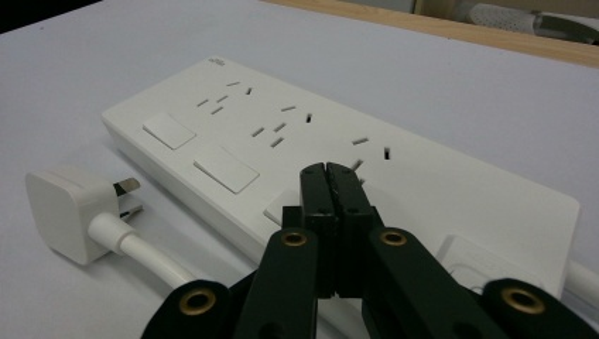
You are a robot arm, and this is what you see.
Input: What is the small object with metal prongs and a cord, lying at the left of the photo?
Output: An electrical plug
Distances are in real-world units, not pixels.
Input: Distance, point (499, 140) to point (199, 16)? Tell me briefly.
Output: 31.3cm
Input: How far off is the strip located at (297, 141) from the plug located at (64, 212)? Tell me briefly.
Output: Around 9.7cm.
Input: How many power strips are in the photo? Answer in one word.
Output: One
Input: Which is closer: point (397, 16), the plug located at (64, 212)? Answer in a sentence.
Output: The plug located at (64, 212) is nearer.
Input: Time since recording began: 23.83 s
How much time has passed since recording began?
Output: 23.83 s have passed since recording began.
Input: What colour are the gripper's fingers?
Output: The gripper's fingers are black.
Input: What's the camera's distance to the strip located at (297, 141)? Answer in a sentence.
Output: It's roughly 14.2cm from the lens.
